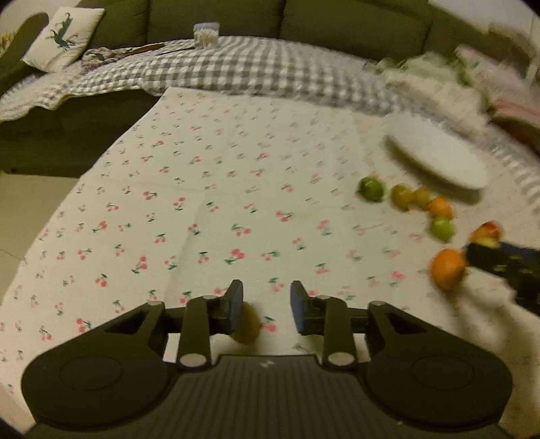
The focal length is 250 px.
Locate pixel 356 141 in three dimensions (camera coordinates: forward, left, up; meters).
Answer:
(0.372, -0.145, 0.137)

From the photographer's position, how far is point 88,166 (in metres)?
0.646

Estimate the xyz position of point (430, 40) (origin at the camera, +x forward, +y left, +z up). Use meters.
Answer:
(0.655, -0.680, 0.774)

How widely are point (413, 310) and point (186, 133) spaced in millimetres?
376

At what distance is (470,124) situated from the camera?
444mm

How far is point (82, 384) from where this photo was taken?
4.0 cm

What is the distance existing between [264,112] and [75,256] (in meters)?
0.370

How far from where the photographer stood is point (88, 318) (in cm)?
16.5

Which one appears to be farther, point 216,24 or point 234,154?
point 216,24

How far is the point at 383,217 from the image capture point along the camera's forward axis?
0.266 m

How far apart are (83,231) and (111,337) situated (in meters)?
0.224

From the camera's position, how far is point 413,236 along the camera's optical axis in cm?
25.0

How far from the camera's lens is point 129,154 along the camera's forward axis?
31.3 cm

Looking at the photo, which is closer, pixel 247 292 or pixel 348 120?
pixel 247 292

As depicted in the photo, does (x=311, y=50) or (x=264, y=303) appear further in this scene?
(x=311, y=50)

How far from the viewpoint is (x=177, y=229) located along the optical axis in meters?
0.236

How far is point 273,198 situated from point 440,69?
84.0 cm
